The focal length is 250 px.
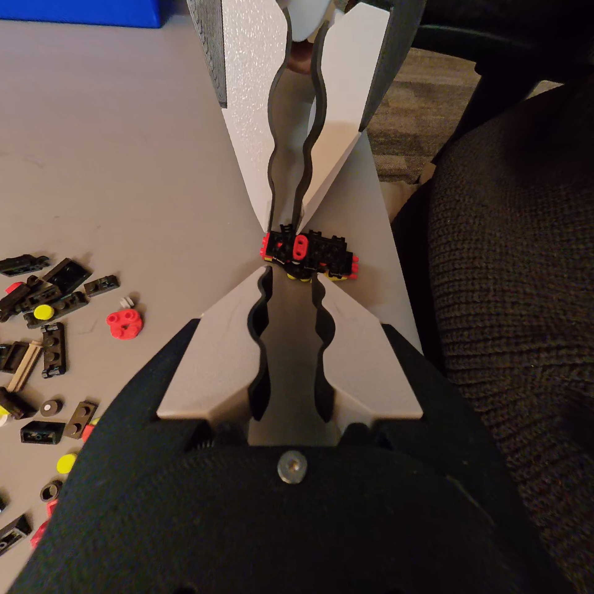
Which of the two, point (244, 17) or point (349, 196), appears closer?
point (244, 17)

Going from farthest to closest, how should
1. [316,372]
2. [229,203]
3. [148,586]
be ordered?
[229,203] > [316,372] > [148,586]

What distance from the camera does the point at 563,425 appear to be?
10.3 cm

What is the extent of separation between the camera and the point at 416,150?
120.4 centimetres

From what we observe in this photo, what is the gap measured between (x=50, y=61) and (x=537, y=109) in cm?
36.8

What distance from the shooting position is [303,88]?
221mm

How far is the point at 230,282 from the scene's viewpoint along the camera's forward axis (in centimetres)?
16.2

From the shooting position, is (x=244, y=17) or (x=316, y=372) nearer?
(x=244, y=17)

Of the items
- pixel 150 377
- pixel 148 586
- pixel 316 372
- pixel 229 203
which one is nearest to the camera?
pixel 148 586

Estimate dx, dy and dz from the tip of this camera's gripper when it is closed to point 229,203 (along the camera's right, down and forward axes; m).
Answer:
(-0.048, -0.052, 0.025)

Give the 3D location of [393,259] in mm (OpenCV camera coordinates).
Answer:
(71, -27, 183)

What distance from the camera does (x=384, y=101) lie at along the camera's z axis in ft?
4.165

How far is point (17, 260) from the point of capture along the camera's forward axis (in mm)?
140

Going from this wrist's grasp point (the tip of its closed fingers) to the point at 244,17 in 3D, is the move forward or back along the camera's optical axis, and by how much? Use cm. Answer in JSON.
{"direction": "back", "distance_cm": 5.8}

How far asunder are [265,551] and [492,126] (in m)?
0.289

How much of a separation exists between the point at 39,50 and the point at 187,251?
20.8 cm

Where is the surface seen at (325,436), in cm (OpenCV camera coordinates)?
(1.6, 7.9, 14.2)

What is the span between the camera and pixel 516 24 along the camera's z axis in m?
0.188

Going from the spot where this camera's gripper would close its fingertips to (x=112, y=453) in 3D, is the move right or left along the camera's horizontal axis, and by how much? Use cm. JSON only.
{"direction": "left", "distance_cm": 4.1}

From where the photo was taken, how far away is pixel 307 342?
15.7 centimetres

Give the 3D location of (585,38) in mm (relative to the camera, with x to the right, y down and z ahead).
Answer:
(227, -203, 196)

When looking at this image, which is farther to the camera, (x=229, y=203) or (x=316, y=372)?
(x=229, y=203)

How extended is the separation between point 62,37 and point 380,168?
1160 millimetres

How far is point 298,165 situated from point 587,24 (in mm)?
243

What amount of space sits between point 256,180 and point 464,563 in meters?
0.146

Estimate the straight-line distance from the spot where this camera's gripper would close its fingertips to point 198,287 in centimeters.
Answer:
6.3

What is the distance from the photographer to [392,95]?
4.265 feet
